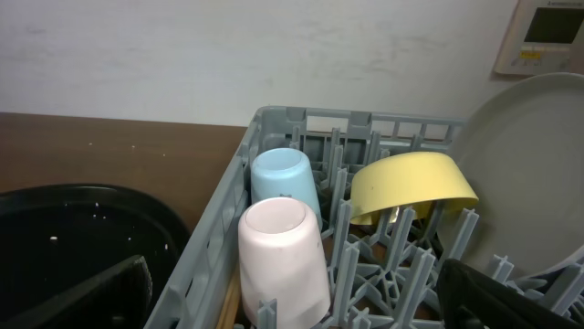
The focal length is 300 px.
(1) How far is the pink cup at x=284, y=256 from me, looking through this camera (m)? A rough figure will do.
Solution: 0.19
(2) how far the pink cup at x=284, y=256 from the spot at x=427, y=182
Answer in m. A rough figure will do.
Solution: 0.14
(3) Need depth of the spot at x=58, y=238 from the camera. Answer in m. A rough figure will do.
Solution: 0.32
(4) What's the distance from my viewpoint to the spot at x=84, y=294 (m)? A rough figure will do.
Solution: 0.07
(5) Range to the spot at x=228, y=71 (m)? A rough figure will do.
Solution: 0.58
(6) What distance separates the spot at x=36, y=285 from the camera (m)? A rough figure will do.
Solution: 0.27
